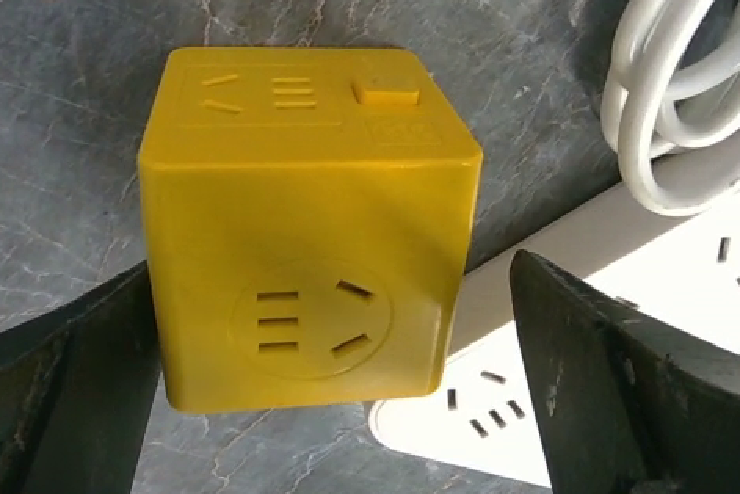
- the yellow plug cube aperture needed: 57 millimetres.
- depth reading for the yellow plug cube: 101 millimetres.
